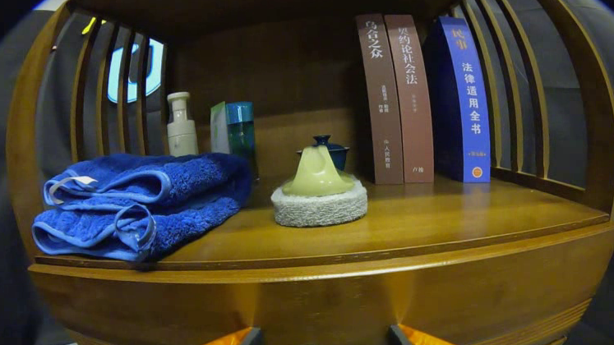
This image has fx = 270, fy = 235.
Q1. Calculate the distance from the pump bottle @ (180, 126) to the countertop @ (451, 221). Reply in plain English.
A1. 366 millimeters or so.

Q2. Does the pump bottle @ (180, 126) or the countertop @ (451, 221) sit farther from the camera? Reply in plain English.
A2. The pump bottle lies farther out.

Q3. From where this photo was taken, how far away is point (169, 234)? Reply in plain English.
A3. I'd say 148 millimeters.

Q4. need distance the teal box @ (238, 129) to point (163, 216)
Reply in plain English.
A4. approx 228 millimeters

Q5. What's the z-distance of the teal box @ (238, 129) from the camera? Reply in plain English.
A5. It's roughly 362 millimeters from the lens.

Q6. Could you figure out which of point (350, 282) and point (163, 216) is farther away? Reply in plain English.
A6. Point (163, 216) is the farther one.

Q7. Give the depth of point (242, 283) relative to the camera. Reply in plain English.
A7. It's 114 millimeters away.

Q8. At what distance from the camera does point (214, 343) appear? Reply in plain English.
A8. Point (214, 343) sits about 97 millimeters away.

